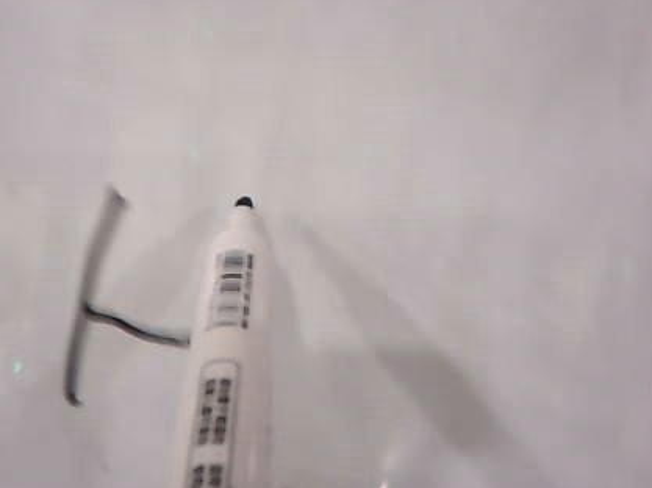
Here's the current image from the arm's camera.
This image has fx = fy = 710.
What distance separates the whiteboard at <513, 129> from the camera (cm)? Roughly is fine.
18 centimeters
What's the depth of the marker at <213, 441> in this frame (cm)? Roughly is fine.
10 centimeters
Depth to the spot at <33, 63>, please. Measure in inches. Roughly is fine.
8 inches
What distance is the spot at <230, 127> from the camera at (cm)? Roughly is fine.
19 centimeters
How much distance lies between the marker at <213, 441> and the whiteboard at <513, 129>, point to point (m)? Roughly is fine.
0.12 meters
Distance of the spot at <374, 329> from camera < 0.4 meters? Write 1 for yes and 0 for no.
1
